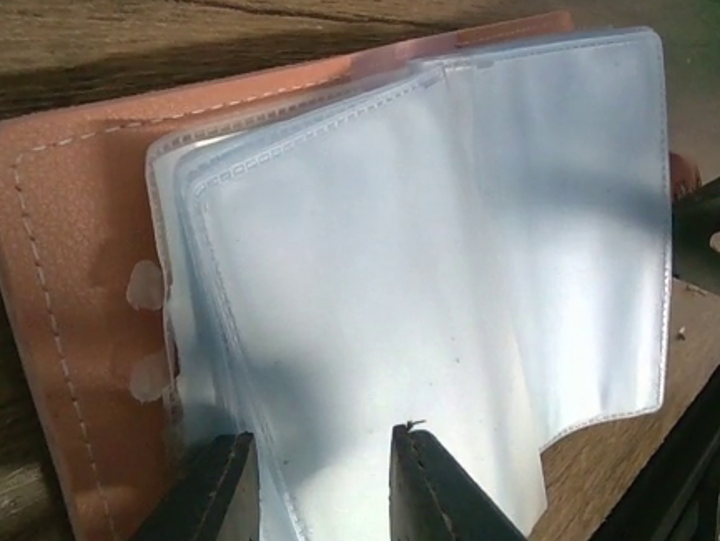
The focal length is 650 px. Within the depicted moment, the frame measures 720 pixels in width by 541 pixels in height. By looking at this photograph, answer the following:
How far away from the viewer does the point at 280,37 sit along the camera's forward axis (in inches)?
3.98

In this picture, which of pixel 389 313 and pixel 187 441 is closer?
pixel 187 441

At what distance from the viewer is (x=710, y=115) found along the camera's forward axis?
1.017 ft

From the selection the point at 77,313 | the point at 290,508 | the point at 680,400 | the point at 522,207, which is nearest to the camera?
the point at 77,313

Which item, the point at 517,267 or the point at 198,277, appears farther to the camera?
the point at 517,267

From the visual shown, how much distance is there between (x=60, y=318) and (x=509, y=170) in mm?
89

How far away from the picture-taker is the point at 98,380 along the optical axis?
7.9 centimetres

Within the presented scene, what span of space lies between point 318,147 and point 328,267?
0.018m

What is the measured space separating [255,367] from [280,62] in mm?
48

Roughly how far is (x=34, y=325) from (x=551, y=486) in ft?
0.598

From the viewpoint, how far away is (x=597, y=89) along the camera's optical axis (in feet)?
0.447

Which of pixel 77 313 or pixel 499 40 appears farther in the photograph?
pixel 499 40

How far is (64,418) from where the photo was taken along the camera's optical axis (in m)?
0.079

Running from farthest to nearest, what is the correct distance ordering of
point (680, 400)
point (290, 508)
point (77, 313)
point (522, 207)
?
point (680, 400), point (522, 207), point (290, 508), point (77, 313)

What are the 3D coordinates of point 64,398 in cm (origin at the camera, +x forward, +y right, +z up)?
(7.8, -3.6, -1.6)

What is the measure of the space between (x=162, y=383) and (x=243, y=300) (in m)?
0.015

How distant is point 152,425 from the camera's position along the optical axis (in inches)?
3.36

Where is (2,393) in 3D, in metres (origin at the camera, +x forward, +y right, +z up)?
(0.076, -0.043, -0.015)

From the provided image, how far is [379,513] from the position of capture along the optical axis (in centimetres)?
11.2

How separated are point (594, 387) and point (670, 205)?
4.7 cm

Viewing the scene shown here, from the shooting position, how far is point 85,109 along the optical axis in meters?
0.075

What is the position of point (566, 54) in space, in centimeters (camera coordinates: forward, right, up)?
(13.1, 4.1, 4.3)

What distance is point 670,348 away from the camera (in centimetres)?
30.3
